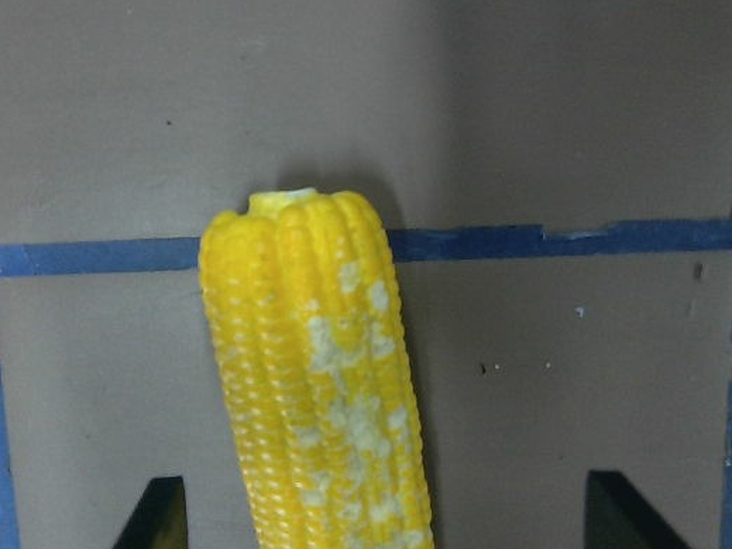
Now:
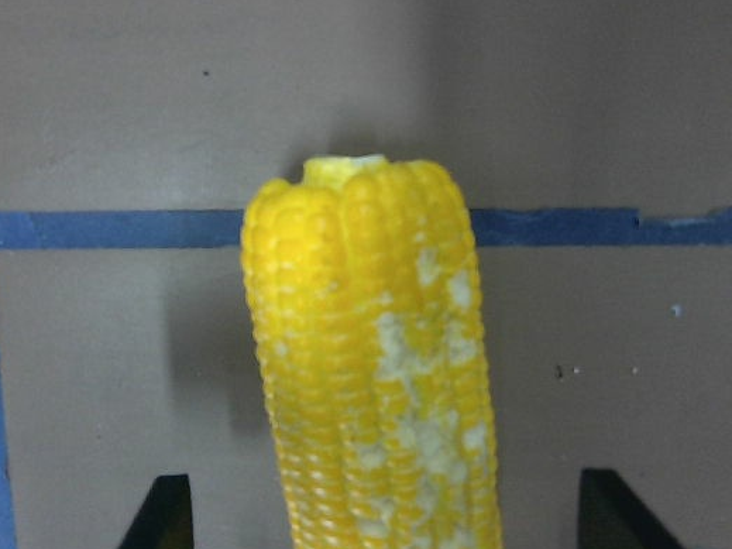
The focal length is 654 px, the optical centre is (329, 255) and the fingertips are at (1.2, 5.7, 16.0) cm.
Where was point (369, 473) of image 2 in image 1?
[307, 451]
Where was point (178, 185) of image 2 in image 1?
[149, 218]
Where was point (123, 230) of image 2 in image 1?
[103, 257]
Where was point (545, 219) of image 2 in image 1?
[462, 237]
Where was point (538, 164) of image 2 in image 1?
[453, 190]
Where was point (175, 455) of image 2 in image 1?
[154, 450]
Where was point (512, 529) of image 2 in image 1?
[454, 506]
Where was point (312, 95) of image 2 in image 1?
[259, 139]
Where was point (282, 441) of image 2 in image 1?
[238, 430]
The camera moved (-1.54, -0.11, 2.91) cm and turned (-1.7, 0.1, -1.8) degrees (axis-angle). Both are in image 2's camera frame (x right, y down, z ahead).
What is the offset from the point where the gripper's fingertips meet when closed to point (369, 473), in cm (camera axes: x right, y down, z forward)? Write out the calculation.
In image 1: (307, 451)
Lens distortion: small
Without the rotation = (307, 451) rotated by (1.7, -0.1, 1.8) degrees = (300, 429)
Disparity in x = 300 - 369 = -69 px
Pixels from centre = 300 - 329 = -29 px
Depth = (focal length * move right - pixels from centre * move ahead) / disparity = (654 * (-1.54) - (-29) * 2.91) / (-69) = (-1007.16 - (-84.39)) / (-69) = -922.77 / (-69) = 13.4 cm
Right of the camera = (x - centre x) * depth / focal length = (369 - 329) * 13.4 / 654 = 0.8 cm
Down from the camera = (y - centre y) * depth / focal length = (473 - 255) * 13.4 / 654 = 4.5 cm
Offset = (right, down, depth) - fingertips = (0.8, 4.5, 13.4) - (1.2, 5.7, 16.0) = (-0.4, -1.2, -2.6) cm
If I closed now, would that point be between the fingertips? maybe
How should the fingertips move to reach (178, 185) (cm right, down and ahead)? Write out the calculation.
In image 1: (149, 218)
Lens distortion: small
Without the rotation = (149, 218) rotated by (1.7, -0.1, 1.8) degrees = (149, 193)
Disparity in x = 149 - 178 = -29 px
Pixels from centre = 149 - 329 = -180 px
Depth = (focal length * move right - pixels from centre * move ahead) / disparity = (654 * (-1.54) - (-180) * 2.91) / (-29) = (-1007.16 - (-523.8)) / (-29) = -483.36 / (-29) = 16.7 cm
Right of the camera = (x - centre x) * depth / focal length = (178 - 329) * 16.7 / 654 = -3.9 cm
Down from the camera = (y - centre y) * depth / focal length = (185 - 255) * 16.7 / 654 = -1.8 cm
Offset = (right, down, depth) - fingertips = (-3.9, -1.8, 16.7) - (1.2, 5.7, 16.0) = (-5.1, -7.5, 0.7) cm
If I closed now, would that point be between the fingertips? no
